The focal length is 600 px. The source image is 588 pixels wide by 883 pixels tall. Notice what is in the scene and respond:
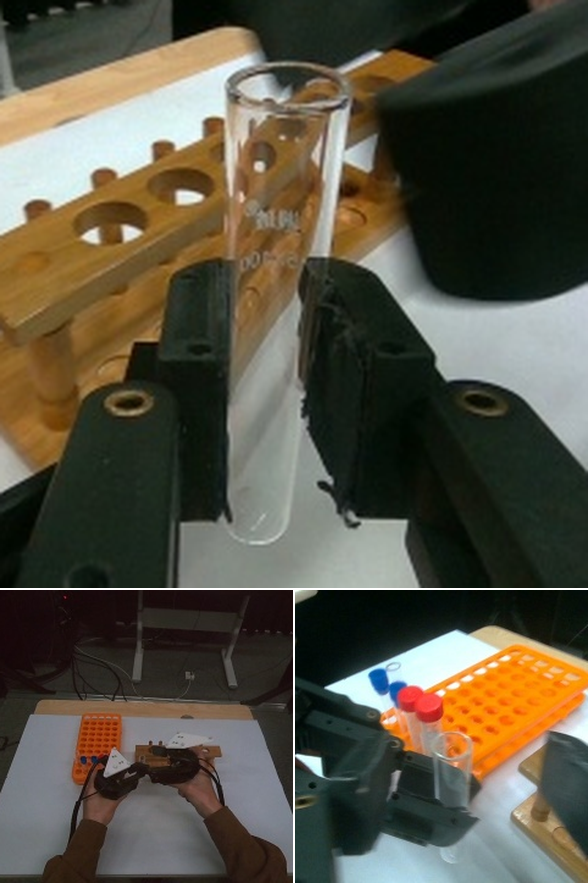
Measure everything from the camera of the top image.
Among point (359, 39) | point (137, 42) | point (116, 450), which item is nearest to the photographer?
point (116, 450)

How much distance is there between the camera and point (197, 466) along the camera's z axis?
0.082 m

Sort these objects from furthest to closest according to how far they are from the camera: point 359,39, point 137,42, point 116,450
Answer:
point 137,42, point 359,39, point 116,450

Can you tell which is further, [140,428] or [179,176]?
[179,176]

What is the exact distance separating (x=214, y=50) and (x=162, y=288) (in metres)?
0.358

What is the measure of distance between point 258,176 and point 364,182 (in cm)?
27.8

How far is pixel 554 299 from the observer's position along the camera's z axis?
0.312 m

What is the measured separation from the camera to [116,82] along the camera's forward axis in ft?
1.568

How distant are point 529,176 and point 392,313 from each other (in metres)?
0.037

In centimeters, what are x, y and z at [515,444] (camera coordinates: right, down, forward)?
(2.3, 1.6, 6.7)

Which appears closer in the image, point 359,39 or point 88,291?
point 359,39

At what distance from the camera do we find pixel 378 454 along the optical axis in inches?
3.18

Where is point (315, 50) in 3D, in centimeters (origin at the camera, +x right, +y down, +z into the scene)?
(0.4, -4.6, 11.3)

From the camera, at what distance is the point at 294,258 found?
0.259 ft

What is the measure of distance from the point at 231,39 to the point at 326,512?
18.91 inches

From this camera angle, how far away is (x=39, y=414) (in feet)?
0.666

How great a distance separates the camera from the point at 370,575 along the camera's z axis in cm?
19.7

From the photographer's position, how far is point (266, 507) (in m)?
0.104

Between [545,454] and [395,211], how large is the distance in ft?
0.886

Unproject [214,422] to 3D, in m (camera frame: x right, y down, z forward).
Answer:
(-0.011, 0.017, 0.080)

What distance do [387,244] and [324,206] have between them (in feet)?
0.842

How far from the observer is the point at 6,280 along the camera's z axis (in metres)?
0.152

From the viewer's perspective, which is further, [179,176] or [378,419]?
[179,176]
